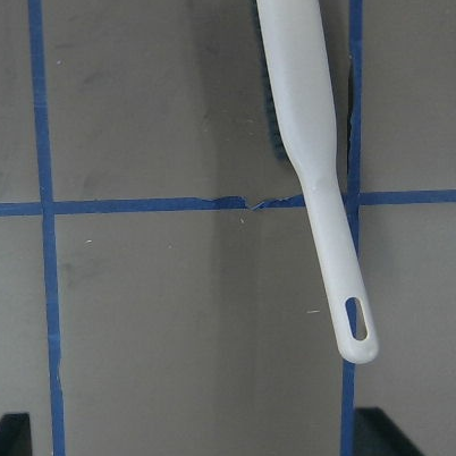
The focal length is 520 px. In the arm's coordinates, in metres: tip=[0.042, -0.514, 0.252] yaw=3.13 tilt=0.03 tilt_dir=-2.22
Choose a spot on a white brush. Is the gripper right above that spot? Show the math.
White brush: at (289, 16)
Spot straight below the gripper: (161, 282)
Error right in the picture: about 0.084 m
Error up in the picture: about 0.183 m
Picture right, in the arm's axes = (cos(yaw), sin(yaw)) = (cos(3.13), sin(3.13)) = (-1.000, 0.012)
Picture up, in the arm's axes = (-sin(yaw), cos(yaw)) = (-0.012, -1.000)
Move = error right * picture right + error up * picture up = 0.084 * (-1.000, 0.012) + 0.183 * (-0.012, -1.000) = (-0.086, -0.182) m
New position = tip + move = (0.042, -0.514) + (-0.086, -0.182) = (-0.044, -0.696) m
Distance to move = sqrt((-0.086)^2 + (-0.182)^2) = 0.201 m
Lined up (within 0.02 m)? 0.201 >= 0.02, so no
